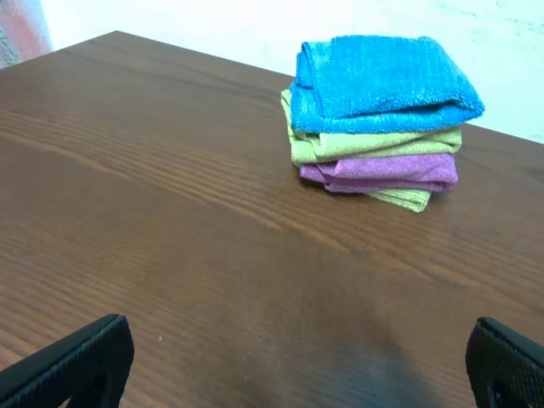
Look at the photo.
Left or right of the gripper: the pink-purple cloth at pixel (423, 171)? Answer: right
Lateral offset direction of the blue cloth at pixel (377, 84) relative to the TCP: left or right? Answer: right
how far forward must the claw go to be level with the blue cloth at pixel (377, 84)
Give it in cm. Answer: 26.6cm
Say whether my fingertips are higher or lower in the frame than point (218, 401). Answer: higher
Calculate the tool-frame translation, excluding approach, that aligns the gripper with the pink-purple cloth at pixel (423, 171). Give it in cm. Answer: 11.9cm right / 5.2cm down
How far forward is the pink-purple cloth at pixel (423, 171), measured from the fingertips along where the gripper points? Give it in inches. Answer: 10.0in
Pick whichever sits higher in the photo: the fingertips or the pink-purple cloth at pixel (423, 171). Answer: the pink-purple cloth at pixel (423, 171)
